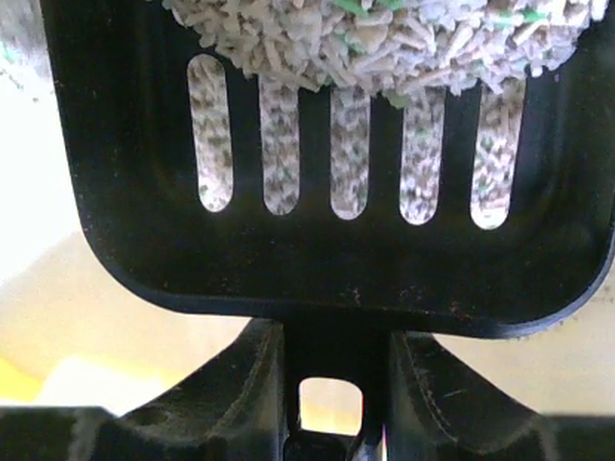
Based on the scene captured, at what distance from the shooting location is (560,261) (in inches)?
4.54

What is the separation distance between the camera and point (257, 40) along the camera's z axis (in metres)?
0.112

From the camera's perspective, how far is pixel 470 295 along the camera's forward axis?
4.55 inches

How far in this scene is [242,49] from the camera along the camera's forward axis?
0.380 ft

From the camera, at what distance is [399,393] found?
0.308 ft

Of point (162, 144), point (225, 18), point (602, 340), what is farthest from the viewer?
point (602, 340)

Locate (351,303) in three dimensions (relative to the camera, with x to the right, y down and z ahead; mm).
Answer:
(9, 15, 117)

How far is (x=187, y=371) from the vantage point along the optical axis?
0.229 meters

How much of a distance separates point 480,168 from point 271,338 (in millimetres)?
59

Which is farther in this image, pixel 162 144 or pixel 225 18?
pixel 162 144

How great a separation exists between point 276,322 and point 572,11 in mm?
80

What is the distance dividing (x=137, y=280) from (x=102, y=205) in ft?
0.056

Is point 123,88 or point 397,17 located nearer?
point 397,17

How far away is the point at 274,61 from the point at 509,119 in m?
0.050

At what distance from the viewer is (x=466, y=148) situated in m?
0.123

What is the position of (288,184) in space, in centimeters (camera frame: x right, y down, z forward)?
(-0.4, -1.0, 13.0)

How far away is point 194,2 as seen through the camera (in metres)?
0.111

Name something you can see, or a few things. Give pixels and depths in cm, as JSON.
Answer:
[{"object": "scoop", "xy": [338, 274], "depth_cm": 12.3}]
